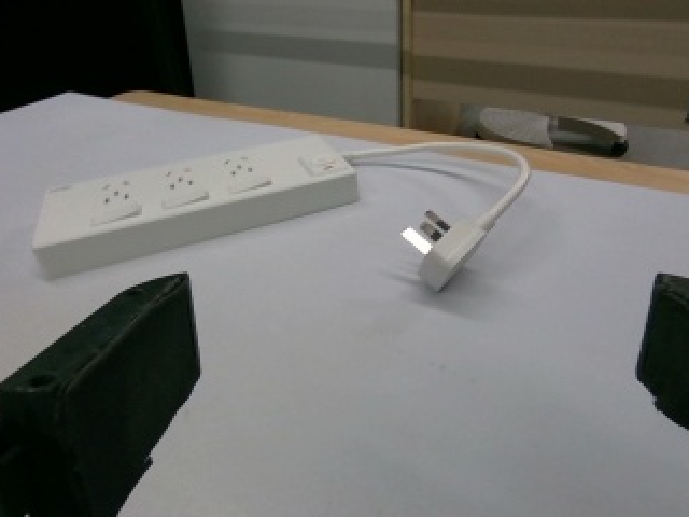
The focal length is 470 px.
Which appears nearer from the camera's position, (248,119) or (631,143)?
(248,119)

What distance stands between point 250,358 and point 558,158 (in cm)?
35.9

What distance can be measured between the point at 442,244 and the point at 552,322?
7.1 centimetres

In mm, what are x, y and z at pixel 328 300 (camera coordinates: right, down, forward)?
(-9, 24, 267)

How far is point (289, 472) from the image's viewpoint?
18.4 cm

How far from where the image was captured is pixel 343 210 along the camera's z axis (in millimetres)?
350

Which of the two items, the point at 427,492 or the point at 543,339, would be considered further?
the point at 543,339

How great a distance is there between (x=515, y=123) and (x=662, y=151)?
53.0 cm

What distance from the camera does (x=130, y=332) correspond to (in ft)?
0.236

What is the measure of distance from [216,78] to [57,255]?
1.633 m

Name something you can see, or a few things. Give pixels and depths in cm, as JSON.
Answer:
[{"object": "white power strip", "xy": [190, 194], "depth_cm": 32.7}, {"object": "plug", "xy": [440, 253], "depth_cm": 24.0}]

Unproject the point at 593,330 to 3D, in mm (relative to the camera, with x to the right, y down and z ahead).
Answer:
(128, 37, 231)

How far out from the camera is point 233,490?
0.591 feet

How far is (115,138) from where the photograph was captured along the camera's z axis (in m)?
0.503

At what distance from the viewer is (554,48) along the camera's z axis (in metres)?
1.255

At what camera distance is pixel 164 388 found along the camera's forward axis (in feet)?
0.265

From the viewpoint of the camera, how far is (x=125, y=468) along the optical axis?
0.231ft

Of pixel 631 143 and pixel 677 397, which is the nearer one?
pixel 677 397
